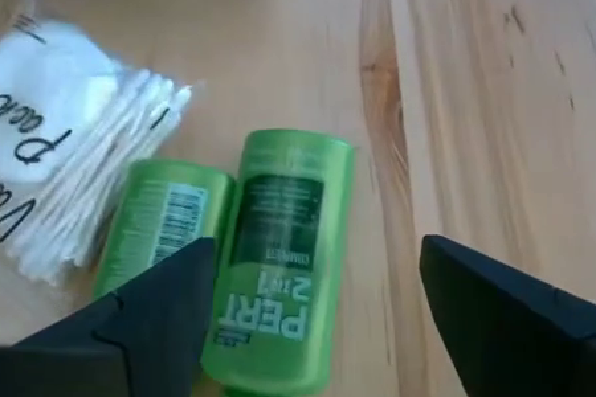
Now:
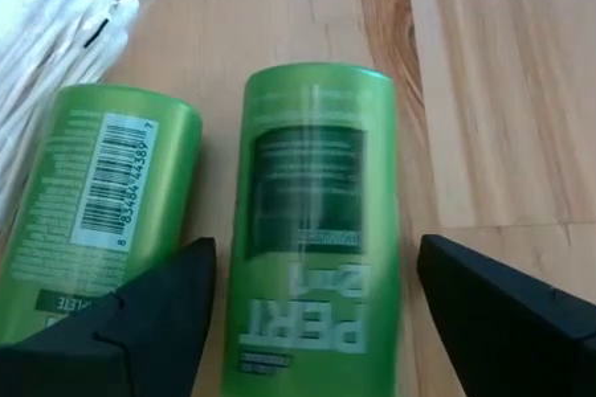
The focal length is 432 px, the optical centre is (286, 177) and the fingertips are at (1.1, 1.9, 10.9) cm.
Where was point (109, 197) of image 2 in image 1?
[172, 246]
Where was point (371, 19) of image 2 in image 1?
[368, 103]
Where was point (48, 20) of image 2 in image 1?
[124, 108]
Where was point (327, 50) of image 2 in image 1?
[332, 127]
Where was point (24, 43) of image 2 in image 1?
[105, 125]
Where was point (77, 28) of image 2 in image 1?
[145, 114]
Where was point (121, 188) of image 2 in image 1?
[181, 239]
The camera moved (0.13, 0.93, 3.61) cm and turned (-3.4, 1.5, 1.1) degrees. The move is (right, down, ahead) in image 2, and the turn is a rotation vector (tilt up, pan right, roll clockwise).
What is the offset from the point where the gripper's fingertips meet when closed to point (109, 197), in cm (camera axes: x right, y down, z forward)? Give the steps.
Same point in image 1: (172, 246)
Lens distortion: small
With the camera's turn undone = (172, 246) rotated by (3.4, -1.5, -1.1) degrees = (162, 223)
Shift in x = 162 - 109 = 53 px
Pixels from centre = 162 - 286 = -124 px
Depth = (focal length * move right - pixels from centre * move ahead) / shift = (432 * 0.13 - (-124) * 3.61) / 53 = (56.16 - (-447.64)) / 53 = 503.8 / 53 = 9.5 cm
Right of the camera = (x - centre x) * depth / focal length = (109 - 286) * 9.5 / 432 = -3.9 cm
Down from the camera = (y - centre y) * depth / focal length = (197 - 177) * 9.5 / 432 = 0.4 cm
Offset = (right, down, depth) - fingertips = (-3.9, 0.4, 9.5) - (1.1, 1.9, 10.9) = (-5.0, -1.5, -1.4) cm
Between the fingers? maybe
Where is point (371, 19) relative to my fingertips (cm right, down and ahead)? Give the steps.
Same point in image 1: (368, 103)
Lens distortion: small
With the camera's turn undone = (368, 103) rotated by (3.4, -1.5, -1.1) degrees = (356, 75)
Shift in y = 75 - 19 = 56 px
Pixels from centre = 75 - 177 = -102 px
Depth = (focal length * move down - pixels from centre * move ahead) / shift = (432 * 0.93 - (-102) * 3.61) / 56 = (401.76 - (-368.22)) / 56 = 769.98 / 56 = 13.7 cm
Right of the camera = (x - centre x) * depth / focal length = (371 - 286) * 13.7 / 432 = 2.7 cm
Down from the camera = (y - centre y) * depth / focal length = (19 - 177) * 13.7 / 432 = -5.0 cm
Offset = (right, down, depth) - fingertips = (2.7, -5.0, 13.7) - (1.1, 1.9, 10.9) = (1.6, -6.9, 2.8) cm
Between the fingers? no
